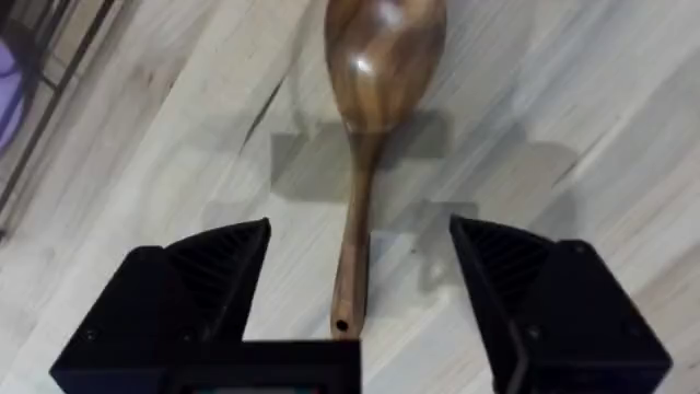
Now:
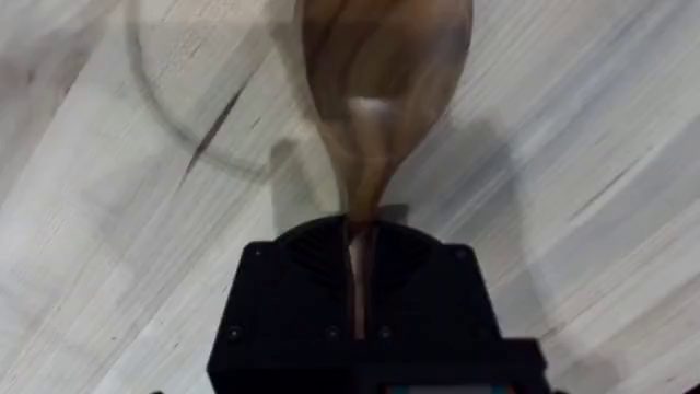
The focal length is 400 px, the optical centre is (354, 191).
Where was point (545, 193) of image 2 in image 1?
[526, 160]
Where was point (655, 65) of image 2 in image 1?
[608, 46]
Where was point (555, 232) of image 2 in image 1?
[541, 197]
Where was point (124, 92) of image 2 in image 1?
[206, 85]
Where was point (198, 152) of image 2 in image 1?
[252, 128]
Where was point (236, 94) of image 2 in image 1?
[278, 85]
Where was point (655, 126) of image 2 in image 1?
[619, 98]
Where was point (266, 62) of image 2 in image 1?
[299, 60]
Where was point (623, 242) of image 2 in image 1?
[610, 208]
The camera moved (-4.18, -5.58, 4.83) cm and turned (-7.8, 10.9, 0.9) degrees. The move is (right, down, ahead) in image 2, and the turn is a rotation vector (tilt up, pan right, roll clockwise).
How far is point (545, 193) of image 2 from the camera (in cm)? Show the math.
Same point in image 1: (526, 160)
Lens distortion: small
With the camera's turn undone = (526, 160) rotated by (7.8, -10.9, -0.9) degrees = (443, 106)
Shift in x = 443 - 545 = -102 px
Pixels from centre = 443 - 354 = 89 px
Depth = (focal length * move right - pixels from centre * move ahead) / shift = (400 * (-4.18) - 89 * 4.83) / (-102) = (-1672 - 429.87) / (-102) = -2101.87 / (-102) = 20.6 cm
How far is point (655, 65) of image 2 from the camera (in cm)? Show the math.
Same point in image 1: (608, 46)
Lens distortion: small
With the camera's turn undone = (608, 46) rotated by (7.8, -10.9, -0.9) degrees = (520, -5)
Shift in x = 520 - 655 = -135 px
Pixels from centre = 520 - 354 = 166 px
Depth = (focal length * move right - pixels from centre * move ahead) / shift = (400 * (-4.18) - 166 * 4.83) / (-135) = (-1672 - 801.78) / (-135) = -2473.78 / (-135) = 18.3 cm
